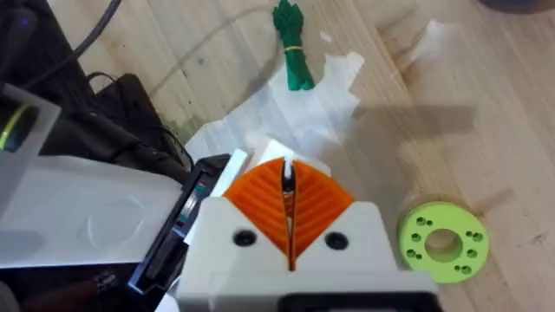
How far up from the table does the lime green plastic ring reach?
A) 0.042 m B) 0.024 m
B

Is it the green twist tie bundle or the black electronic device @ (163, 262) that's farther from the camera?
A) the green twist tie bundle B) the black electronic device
A

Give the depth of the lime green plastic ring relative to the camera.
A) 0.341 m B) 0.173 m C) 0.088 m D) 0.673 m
A

